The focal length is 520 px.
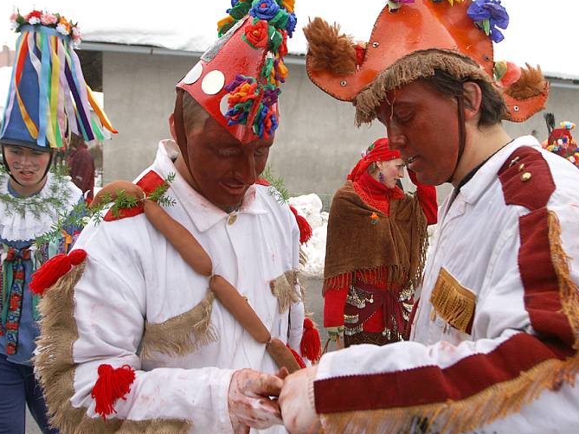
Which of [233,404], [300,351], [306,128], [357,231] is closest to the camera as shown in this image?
[233,404]

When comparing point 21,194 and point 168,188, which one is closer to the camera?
point 168,188

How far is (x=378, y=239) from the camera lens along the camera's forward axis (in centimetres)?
419

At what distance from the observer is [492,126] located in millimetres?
1696

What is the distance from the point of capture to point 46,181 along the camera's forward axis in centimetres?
327

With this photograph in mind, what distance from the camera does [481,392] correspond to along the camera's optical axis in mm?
985

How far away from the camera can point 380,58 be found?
1.76 m

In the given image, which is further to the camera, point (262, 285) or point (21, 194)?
point (21, 194)

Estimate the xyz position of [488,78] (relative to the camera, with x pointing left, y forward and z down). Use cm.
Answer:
(-62, 164, -44)

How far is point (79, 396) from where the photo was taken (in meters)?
1.52

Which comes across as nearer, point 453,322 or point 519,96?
point 453,322

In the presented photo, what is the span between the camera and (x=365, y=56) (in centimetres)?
182

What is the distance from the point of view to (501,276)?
123 centimetres

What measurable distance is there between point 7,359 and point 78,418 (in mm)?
1508

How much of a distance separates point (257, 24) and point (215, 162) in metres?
0.45

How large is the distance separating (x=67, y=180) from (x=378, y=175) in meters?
2.41

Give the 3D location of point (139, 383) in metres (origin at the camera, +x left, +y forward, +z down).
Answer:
(0.44, 1.53, 0.49)

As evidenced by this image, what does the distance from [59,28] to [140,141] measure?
7.90 metres

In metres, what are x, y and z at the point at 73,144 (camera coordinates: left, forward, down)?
(4.37, 10.51, -1.46)

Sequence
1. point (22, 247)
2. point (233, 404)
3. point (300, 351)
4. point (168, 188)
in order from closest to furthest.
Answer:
point (233, 404), point (168, 188), point (300, 351), point (22, 247)

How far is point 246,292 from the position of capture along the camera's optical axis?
1.85 metres

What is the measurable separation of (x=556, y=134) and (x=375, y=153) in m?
3.74

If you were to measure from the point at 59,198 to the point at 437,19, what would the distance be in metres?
2.47
